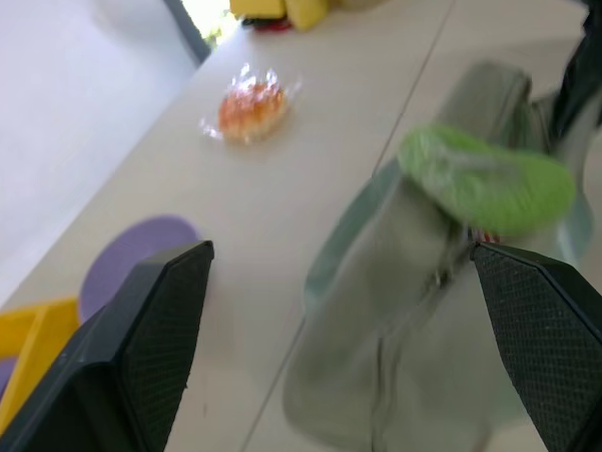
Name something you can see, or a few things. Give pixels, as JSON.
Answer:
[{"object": "keychain", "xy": [487, 181]}]

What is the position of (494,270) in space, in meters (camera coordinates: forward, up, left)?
(0.092, -0.010, -0.046)

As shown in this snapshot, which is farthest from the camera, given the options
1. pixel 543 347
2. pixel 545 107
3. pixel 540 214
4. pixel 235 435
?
pixel 235 435

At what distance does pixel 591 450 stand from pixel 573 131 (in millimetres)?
188

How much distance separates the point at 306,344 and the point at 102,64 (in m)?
0.805

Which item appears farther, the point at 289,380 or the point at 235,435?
the point at 235,435

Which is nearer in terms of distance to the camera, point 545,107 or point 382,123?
point 545,107

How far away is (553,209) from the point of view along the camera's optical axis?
144 millimetres

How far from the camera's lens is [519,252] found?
0.286ft

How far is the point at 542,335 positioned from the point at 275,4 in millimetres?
675

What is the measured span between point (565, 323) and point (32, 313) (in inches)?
18.18

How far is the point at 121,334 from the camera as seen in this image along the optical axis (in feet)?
0.201

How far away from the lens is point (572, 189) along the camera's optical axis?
0.482ft

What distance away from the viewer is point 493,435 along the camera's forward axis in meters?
0.238

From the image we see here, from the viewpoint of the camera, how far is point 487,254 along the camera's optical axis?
0.315ft

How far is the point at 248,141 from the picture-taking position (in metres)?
0.513

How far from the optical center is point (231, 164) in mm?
506

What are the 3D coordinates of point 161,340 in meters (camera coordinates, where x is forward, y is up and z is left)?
(0.070, -0.020, 0.025)
